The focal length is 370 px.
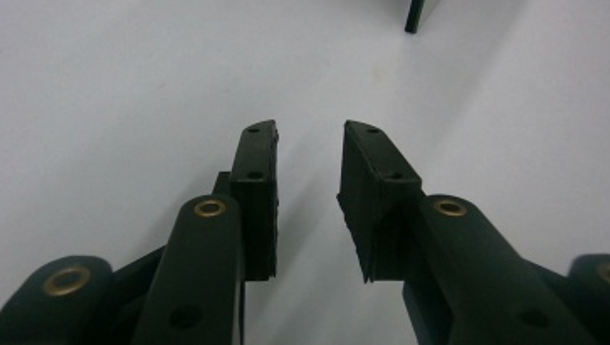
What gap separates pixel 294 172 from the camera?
13.7 centimetres

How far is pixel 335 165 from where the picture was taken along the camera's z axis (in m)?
0.141

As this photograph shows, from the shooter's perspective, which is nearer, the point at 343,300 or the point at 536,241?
the point at 343,300

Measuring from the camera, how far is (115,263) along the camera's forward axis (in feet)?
0.378

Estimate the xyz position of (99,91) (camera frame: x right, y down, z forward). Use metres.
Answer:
(-0.080, -0.031, 0.137)

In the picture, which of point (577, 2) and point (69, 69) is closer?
point (69, 69)

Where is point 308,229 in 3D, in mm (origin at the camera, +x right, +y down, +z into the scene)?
(1, 20, 129)

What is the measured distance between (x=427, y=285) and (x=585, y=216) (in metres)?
0.117

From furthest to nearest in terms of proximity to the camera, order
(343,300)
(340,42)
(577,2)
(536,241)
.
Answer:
(577,2) → (340,42) → (536,241) → (343,300)

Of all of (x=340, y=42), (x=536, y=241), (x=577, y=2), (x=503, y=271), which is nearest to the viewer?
(x=503, y=271)

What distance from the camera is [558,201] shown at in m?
0.151

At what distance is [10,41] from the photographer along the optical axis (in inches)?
5.48

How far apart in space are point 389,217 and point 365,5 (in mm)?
130

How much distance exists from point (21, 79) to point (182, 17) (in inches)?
2.67

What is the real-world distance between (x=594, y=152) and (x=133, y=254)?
192 mm

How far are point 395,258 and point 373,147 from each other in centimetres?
2.8

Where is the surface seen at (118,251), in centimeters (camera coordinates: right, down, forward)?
(-6.1, 2.6, 11.7)

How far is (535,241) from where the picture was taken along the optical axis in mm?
143

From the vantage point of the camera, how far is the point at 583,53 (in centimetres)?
18.8

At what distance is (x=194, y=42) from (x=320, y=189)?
0.082 metres

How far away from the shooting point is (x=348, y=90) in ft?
0.509

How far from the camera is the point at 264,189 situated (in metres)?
0.081

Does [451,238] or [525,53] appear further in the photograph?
[525,53]
